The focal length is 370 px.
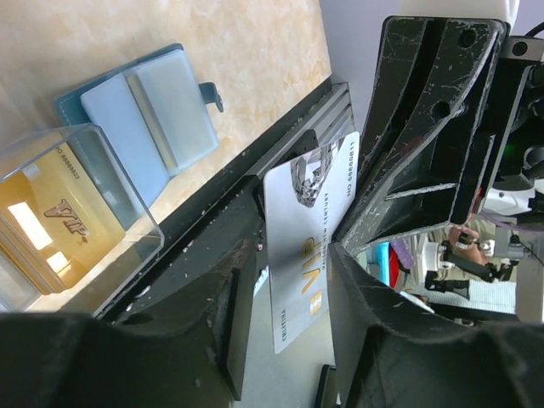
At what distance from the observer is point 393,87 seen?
177 mm

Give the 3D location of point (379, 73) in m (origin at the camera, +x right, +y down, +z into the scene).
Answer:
(0.055, -0.066, 0.184)

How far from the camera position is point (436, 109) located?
165 millimetres

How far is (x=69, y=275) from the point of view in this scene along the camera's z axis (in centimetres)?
24.0

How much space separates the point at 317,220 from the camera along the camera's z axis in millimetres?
145

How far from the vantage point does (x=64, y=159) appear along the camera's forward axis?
0.775ft

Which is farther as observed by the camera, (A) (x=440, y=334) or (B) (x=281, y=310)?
(B) (x=281, y=310)

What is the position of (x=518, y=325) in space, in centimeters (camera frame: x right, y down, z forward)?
(2.2, 1.1, 3.2)

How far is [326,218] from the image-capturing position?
0.490 ft

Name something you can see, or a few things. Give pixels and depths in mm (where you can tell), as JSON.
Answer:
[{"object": "clear box", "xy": [41, 213]}, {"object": "teal card holder", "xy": [151, 111], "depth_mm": 308}, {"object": "white credit card", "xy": [304, 230], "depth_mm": 142}]

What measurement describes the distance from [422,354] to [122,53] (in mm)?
324

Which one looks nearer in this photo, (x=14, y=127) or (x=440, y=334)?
(x=440, y=334)

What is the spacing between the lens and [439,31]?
0.171 meters

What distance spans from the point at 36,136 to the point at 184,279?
187 mm

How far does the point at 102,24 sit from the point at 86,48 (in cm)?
2.6

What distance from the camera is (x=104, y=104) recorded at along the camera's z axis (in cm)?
26.0

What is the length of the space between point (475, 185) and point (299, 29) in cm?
46.8

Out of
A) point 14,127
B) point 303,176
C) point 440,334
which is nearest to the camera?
point 440,334
